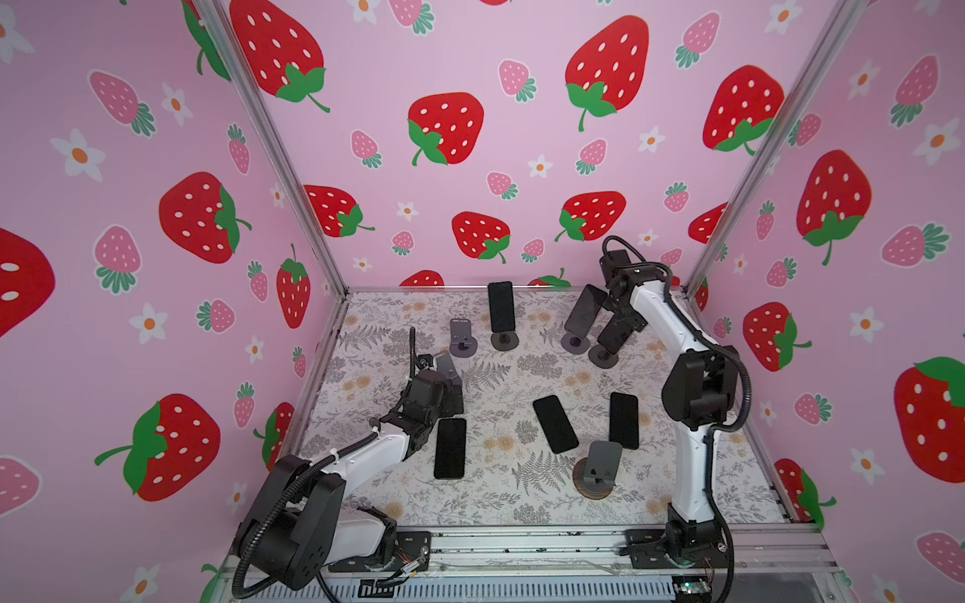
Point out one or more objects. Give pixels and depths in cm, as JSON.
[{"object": "black smartphone front stand", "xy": [560, 435], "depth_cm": 90.7}, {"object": "grey stand wooden base", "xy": [594, 476], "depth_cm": 79.4}, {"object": "grey stand", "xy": [571, 342], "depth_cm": 110.0}, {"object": "grey phone stand", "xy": [444, 363], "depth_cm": 95.1}, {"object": "grey stand", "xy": [598, 355], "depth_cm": 107.0}, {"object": "dark grey stand", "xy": [503, 341], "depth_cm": 110.0}]
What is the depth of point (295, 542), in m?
0.41
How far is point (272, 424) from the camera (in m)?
0.89
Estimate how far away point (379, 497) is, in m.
0.82
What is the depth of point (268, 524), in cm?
38.1
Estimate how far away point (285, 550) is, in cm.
42.0
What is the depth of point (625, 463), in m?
0.87
